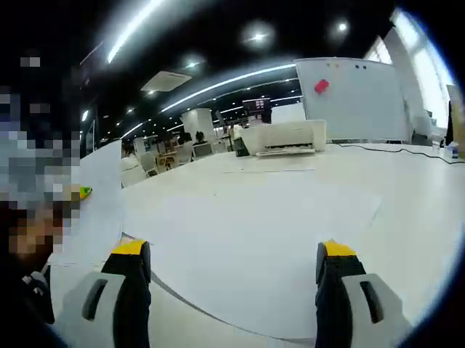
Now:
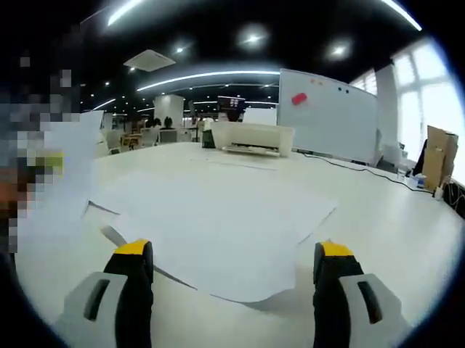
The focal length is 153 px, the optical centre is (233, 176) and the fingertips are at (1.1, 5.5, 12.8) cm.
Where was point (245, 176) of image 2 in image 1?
[282, 183]
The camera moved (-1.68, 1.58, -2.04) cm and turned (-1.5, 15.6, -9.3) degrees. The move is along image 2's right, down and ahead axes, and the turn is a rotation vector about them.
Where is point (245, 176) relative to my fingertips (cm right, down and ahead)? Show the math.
Same point in image 1: (282, 183)
Lens distortion: small
Without the rotation = (282, 183) rotated by (1.5, -15.6, 9.3) degrees = (238, 183)
Parallax in x = 238 - 245 = -7 px, too small to triangulate
Depth: about 37.1 cm
Right of the camera: about 3.1 cm
Down from the camera: about 0.1 cm
Offset = (right, down, depth) - fingertips = (3.1, 0.1, 37.1) - (1.1, 5.5, 12.8) = (2.0, -5.4, 24.3) cm
Between the fingers? no
